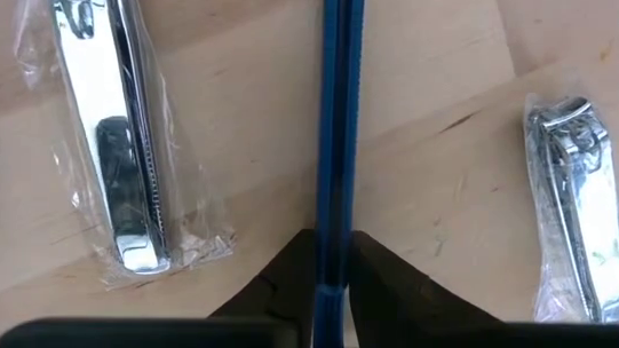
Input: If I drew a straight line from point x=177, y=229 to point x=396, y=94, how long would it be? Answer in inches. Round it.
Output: 3 inches
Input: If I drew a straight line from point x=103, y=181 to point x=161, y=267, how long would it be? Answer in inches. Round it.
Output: 1 inch
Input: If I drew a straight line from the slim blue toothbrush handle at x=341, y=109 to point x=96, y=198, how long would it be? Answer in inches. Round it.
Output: 3 inches
